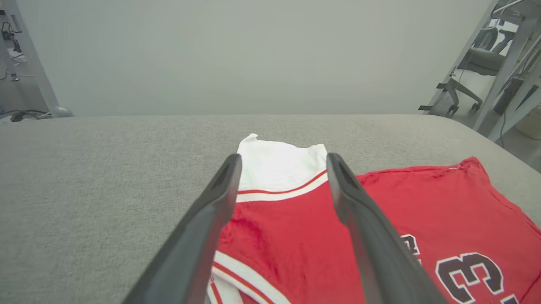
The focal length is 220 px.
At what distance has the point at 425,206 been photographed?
0.273 meters

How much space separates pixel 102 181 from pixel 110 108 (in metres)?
0.438

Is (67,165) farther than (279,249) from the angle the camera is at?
Yes

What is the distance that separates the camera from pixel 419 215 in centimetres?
26.0

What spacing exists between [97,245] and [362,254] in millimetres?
222

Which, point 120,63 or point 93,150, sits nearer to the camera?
point 93,150

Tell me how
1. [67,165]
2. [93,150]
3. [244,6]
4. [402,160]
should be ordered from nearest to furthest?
[67,165]
[93,150]
[402,160]
[244,6]

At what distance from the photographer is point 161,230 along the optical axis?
8.04 inches

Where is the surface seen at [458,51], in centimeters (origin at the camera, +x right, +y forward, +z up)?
(62.5, 66.3, 33.4)

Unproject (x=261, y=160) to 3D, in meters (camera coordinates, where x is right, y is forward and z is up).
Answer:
(-0.011, 0.288, -0.011)

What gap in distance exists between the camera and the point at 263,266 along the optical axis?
0.616 ft

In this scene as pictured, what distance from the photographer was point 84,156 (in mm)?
265

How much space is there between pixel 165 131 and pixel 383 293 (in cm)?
33.9

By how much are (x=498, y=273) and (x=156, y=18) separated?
701 millimetres

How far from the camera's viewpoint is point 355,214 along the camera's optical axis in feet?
0.241

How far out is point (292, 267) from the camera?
19.2cm

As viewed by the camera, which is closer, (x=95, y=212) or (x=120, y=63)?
(x=95, y=212)

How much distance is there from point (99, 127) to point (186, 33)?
11.82 inches

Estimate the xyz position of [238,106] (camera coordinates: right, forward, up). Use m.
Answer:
(-0.094, 0.641, 0.138)

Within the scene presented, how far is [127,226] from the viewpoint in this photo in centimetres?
20.2

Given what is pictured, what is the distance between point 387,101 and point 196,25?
0.652 meters

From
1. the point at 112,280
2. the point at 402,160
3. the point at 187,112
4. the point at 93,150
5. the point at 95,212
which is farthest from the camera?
the point at 187,112

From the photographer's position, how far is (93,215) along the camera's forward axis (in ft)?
0.677
